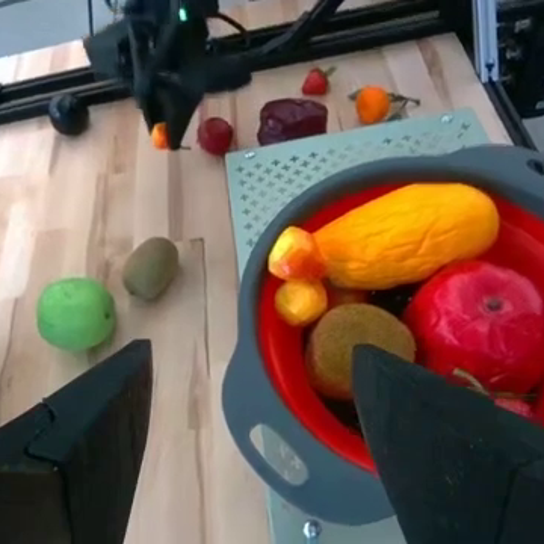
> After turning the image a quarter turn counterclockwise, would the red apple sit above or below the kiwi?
above
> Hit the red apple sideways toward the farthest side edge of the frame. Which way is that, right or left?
left
